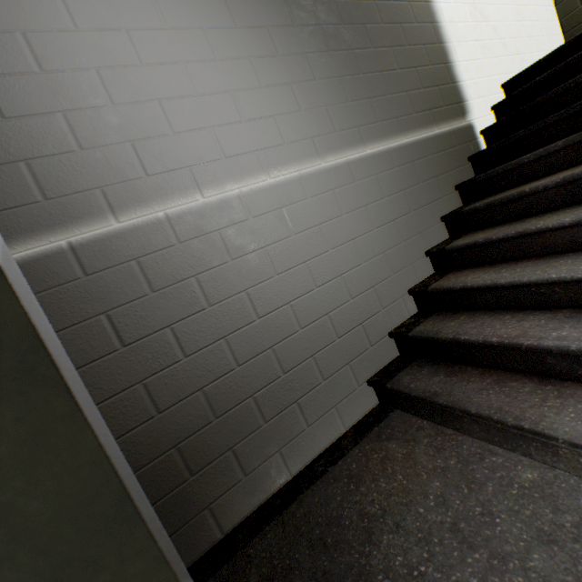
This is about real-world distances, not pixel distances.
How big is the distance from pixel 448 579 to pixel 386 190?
195cm

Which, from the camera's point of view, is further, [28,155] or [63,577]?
[28,155]

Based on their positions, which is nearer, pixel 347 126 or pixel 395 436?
pixel 395 436

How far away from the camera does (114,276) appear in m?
1.26

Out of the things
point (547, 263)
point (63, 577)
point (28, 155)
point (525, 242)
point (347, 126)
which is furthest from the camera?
point (347, 126)

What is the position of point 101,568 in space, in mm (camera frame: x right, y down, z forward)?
(-315, 462, 484)

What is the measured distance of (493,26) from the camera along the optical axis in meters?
2.84

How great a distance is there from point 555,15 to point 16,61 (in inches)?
214

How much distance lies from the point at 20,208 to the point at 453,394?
2.01 m

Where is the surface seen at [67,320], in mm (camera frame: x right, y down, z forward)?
(-899, 119, 1172)

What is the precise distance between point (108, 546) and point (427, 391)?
1404 millimetres

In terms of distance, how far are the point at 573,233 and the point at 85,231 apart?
2271 millimetres

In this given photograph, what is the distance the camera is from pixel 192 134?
1.45 meters

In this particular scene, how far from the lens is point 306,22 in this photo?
1.82 meters

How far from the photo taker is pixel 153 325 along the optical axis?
1.31m

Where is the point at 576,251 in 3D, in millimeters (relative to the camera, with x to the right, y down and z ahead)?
(1425, -197, 1450)

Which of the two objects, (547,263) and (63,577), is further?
(547,263)

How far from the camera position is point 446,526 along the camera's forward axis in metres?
1.02

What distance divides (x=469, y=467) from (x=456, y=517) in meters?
0.23

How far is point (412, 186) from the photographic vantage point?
7.03ft

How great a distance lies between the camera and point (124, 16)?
1.35 metres

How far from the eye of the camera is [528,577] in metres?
0.81

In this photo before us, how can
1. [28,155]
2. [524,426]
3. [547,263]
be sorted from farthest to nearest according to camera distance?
[547,263] > [28,155] > [524,426]
